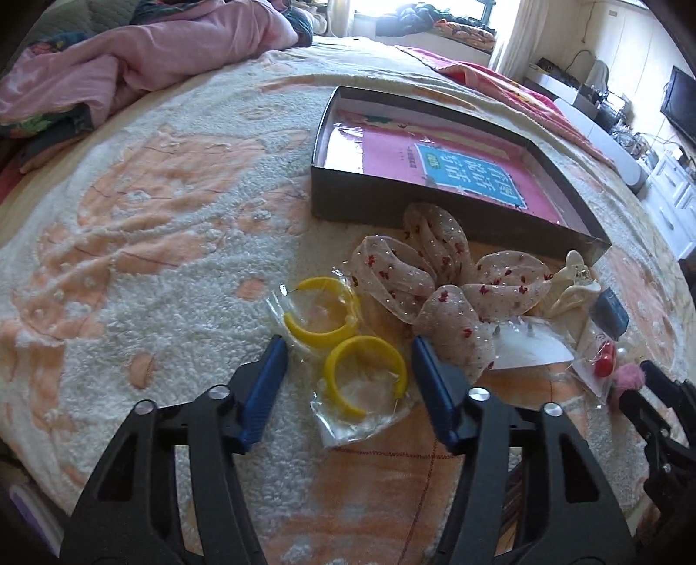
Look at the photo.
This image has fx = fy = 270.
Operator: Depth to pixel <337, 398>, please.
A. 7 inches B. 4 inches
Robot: B
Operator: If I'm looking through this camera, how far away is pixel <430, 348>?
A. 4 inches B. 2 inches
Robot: A
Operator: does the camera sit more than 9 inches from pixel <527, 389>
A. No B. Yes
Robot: A
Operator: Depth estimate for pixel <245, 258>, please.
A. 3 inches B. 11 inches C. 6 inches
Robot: C
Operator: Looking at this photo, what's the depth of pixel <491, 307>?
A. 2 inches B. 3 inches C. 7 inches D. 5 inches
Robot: D
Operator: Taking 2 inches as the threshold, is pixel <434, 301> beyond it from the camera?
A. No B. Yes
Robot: B
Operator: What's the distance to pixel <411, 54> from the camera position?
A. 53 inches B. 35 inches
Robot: B
